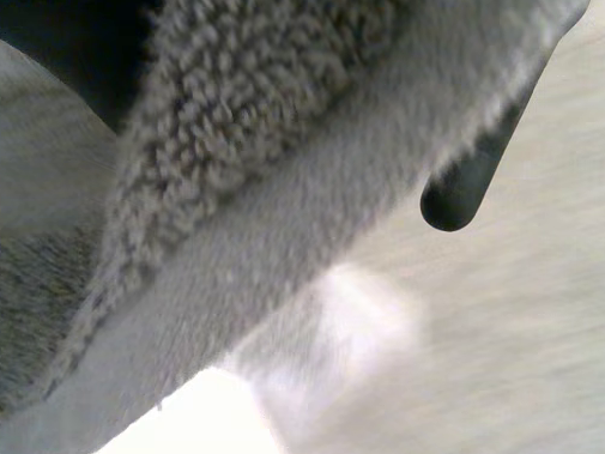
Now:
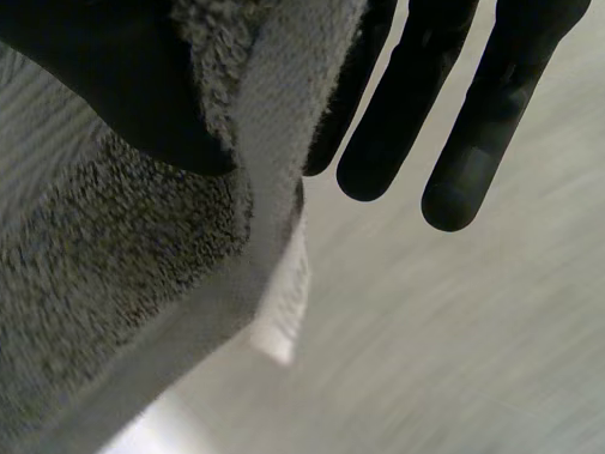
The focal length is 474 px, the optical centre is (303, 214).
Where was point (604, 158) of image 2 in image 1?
out of view
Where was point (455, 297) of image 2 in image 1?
[558, 366]
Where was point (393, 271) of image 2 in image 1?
[492, 325]
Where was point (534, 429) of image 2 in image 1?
out of view
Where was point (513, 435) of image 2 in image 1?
out of view
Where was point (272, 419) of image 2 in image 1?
out of view
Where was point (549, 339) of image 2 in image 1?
out of view
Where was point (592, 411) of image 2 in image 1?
out of view
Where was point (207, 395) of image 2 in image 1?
[274, 416]
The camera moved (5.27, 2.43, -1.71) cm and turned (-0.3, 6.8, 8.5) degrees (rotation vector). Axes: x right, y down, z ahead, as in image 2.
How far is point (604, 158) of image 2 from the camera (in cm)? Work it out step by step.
Match in image 1: out of view, so can't triangulate
Depth ≈ 48.8 cm
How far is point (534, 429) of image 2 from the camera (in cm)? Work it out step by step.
Match in image 1: out of view, so can't triangulate
Depth ≈ 51.8 cm
